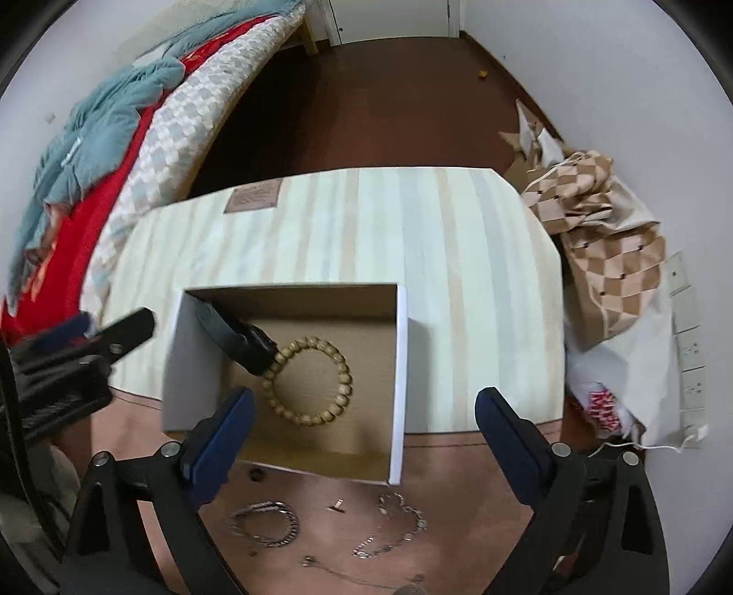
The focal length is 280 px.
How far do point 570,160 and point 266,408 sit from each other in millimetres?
763

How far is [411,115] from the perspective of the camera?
0.952 meters

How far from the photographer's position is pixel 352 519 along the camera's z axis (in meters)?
0.190

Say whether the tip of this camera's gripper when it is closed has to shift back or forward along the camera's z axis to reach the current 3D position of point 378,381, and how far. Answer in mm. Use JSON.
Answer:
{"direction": "forward", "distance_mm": 93}

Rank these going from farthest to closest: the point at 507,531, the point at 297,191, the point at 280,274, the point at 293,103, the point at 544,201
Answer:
the point at 293,103
the point at 544,201
the point at 297,191
the point at 280,274
the point at 507,531

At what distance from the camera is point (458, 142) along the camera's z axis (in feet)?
2.862

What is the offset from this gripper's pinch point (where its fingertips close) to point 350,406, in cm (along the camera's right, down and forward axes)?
(-1.3, 4.1, 9.1)

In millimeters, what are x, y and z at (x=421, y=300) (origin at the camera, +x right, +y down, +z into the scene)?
(48, -9, 238)

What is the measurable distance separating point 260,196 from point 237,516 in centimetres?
35.5

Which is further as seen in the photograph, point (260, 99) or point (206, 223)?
point (260, 99)

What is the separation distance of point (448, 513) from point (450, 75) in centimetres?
167.5

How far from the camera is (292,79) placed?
122.2cm

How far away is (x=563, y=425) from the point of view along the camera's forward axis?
535mm

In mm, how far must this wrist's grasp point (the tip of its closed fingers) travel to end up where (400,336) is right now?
42

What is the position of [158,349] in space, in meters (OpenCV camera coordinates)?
(-0.243, 0.046, 0.267)

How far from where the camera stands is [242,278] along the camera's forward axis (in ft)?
0.900

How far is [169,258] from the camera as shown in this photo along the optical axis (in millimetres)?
305

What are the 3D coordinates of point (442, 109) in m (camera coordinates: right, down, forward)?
(0.332, -0.859, 0.944)

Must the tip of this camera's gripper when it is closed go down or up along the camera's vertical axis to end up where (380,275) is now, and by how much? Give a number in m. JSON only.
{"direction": "up", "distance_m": 0.068}

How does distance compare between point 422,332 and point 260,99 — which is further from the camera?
point 260,99

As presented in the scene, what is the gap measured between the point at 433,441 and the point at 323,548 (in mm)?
142

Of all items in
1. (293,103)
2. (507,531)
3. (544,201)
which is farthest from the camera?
(293,103)

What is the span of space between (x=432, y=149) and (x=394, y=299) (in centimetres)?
91.7

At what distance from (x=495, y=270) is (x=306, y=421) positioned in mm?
208

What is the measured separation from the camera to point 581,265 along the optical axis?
0.446 metres

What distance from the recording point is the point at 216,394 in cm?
23.6

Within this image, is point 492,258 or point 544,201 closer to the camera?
point 492,258
